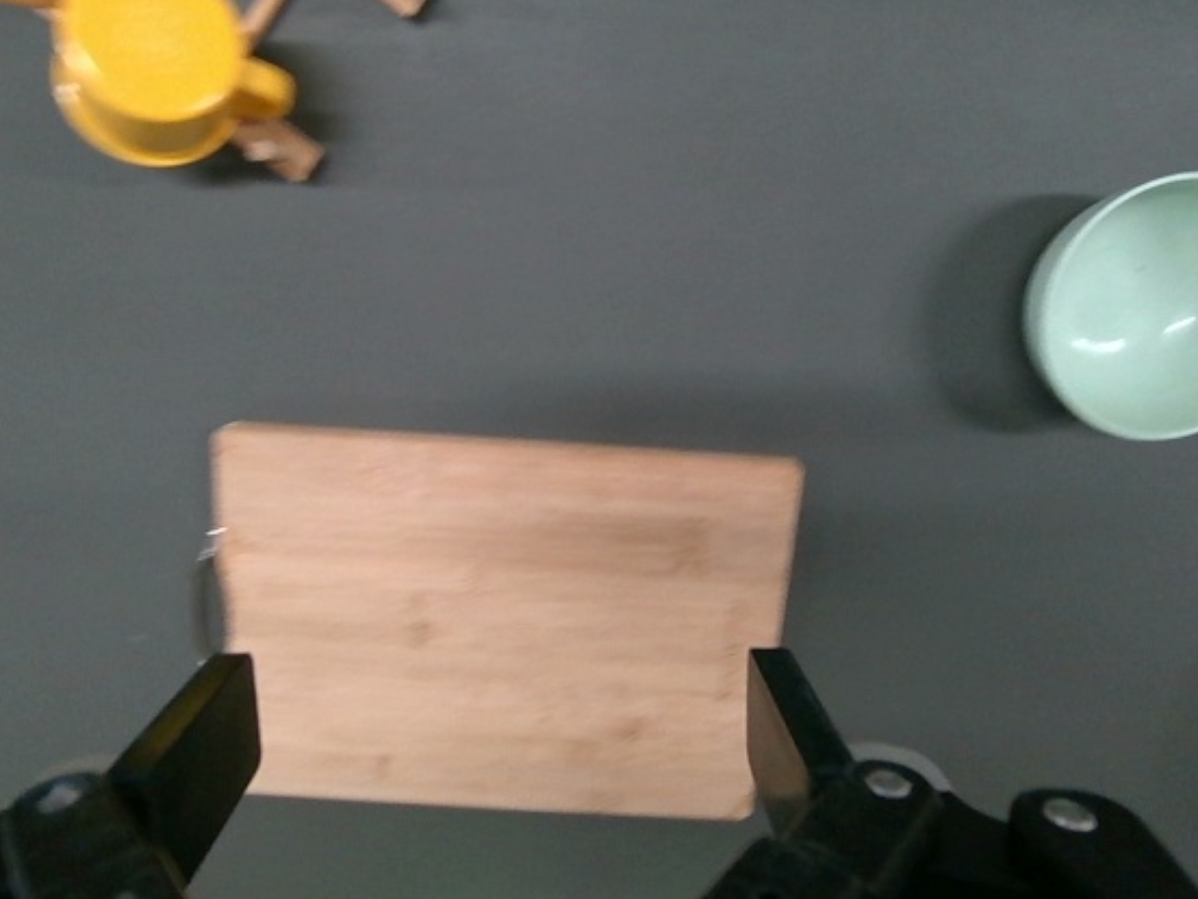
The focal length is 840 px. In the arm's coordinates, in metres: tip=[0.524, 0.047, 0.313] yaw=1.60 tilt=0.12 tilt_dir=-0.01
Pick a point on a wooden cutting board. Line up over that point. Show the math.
Wooden cutting board: pixel (480, 622)
Where the gripper would land: (542, 379)
Error right in the picture ≈ -0.040 m
Error up in the picture ≈ -0.146 m
Picture right, in the arm's axes = (cos(yaw), sin(yaw)) = (cos(1.60), sin(1.60)) = (-0.029, 1.000)
Picture up, in the arm's axes = (-sin(yaw), cos(yaw)) = (-1.000, -0.029)
Move = error right × picture right + error up × picture up = -0.040 × (-0.029, 1.000) + (-0.146) × (-1.000, -0.029) = (0.147, -0.036) m
Goal = tip + move = (0.524, 0.047) + (0.147, -0.036) = (0.671, 0.011) m
Length of the move = √(0.147² + (-0.036)²) = 0.151 m
Lined up already (within 0.02 m)? 0.151 ≥ 0.02, so no
